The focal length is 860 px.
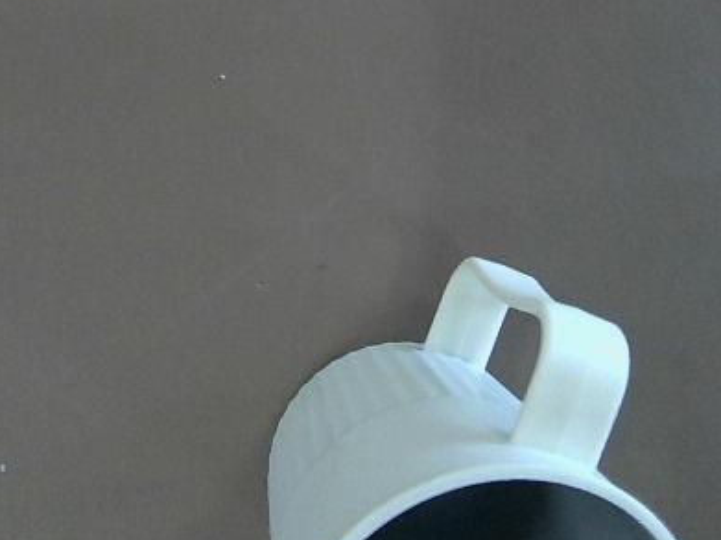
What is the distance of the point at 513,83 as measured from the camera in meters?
0.245

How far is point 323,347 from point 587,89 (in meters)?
0.106

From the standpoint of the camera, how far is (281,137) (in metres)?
0.238

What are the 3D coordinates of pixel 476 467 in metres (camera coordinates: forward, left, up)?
(0.180, -0.023, -0.040)

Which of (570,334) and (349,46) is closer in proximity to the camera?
(570,334)

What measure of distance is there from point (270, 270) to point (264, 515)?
0.240 feet

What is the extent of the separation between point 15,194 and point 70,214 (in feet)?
0.053

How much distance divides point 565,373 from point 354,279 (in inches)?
3.04

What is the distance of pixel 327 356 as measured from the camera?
251 mm

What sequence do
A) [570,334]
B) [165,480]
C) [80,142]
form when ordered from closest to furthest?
1. [570,334]
2. [80,142]
3. [165,480]

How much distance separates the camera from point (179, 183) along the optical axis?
0.774 feet

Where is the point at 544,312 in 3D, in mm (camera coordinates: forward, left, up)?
(199, -41, -9)

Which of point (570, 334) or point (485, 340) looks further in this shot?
point (485, 340)

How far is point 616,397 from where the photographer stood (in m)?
0.190

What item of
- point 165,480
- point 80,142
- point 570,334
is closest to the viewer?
point 570,334

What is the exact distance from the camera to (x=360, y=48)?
237 mm

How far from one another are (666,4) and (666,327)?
0.308ft

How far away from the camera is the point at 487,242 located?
25.2cm

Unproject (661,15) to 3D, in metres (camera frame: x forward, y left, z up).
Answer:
(0.248, -0.085, 0.073)

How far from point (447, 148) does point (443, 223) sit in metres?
0.022

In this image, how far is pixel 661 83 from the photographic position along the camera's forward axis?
25.2cm

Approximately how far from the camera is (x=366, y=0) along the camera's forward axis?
0.771 ft

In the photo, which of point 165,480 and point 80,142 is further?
point 165,480
